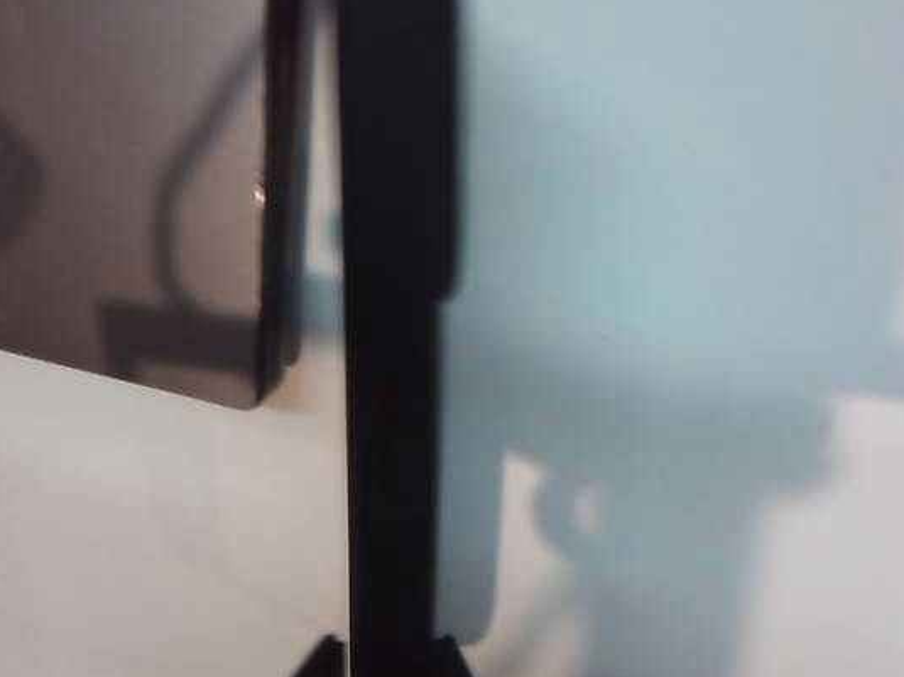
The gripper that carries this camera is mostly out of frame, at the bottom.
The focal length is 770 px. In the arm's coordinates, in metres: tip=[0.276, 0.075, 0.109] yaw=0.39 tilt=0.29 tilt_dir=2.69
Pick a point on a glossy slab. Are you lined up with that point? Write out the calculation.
Glossy slab: pixel (100, 169)
Where the gripper would land: (496, 426)
Offset right in the picture ≈ -0.071 m
Offset up in the picture ≈ 0.054 m
Picture right, in the arm's axes = (cos(yaw), sin(yaw)) = (cos(0.39), sin(0.39)) = (0.925, 0.380)
Picture up, in the arm's axes = (-sin(yaw), cos(yaw)) = (-0.380, 0.925)
Move = offset right * picture right + offset up * picture up = -0.071 * (0.925, 0.380) + 0.054 * (-0.380, 0.925) = (-0.086, 0.023) m
Target = tip + move = (0.276, 0.075) + (-0.086, 0.023) = (0.190, 0.098) m
Distance to move = sqrt((-0.086)^2 + 0.023^2) = 0.089 m
Lined up (within 0.02 m)? 0.089 >= 0.02, so no
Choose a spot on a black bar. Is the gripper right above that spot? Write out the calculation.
Black bar: pixel (394, 304)
Where the gripper would land: (496, 426)
Offset right in the picture ≈ -0.021 m
Offset up in the picture ≈ 0.027 m
Picture right, in the arm's axes = (cos(yaw), sin(yaw)) = (cos(0.39), sin(0.39)) = (0.925, 0.380)
Picture up, in the arm's axes = (-sin(yaw), cos(yaw)) = (-0.380, 0.925)
Move = offset right * picture right + offset up * picture up = -0.021 * (0.925, 0.380) + 0.027 * (-0.380, 0.925) = (-0.030, 0.017) m
Target = tip + move = (0.276, 0.075) + (-0.030, 0.017) = (0.246, 0.092) m
Distance to move = sqrt((-0.030)^2 + 0.017^2) = 0.034 m
Lined up (within 0.02 m)? 0.034 >= 0.02, so no
